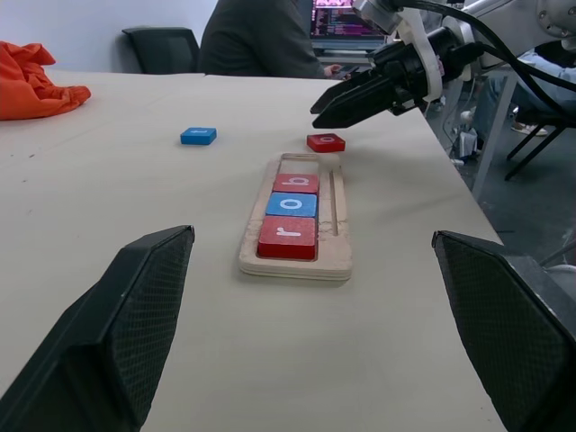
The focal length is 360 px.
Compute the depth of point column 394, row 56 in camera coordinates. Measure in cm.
29.7 centimeters.

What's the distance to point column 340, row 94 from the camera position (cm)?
32.8 centimeters.

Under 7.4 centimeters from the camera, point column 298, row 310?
No.

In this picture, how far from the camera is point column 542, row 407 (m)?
0.062 meters.

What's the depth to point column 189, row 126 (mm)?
440 millimeters.

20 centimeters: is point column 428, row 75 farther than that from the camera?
Yes.

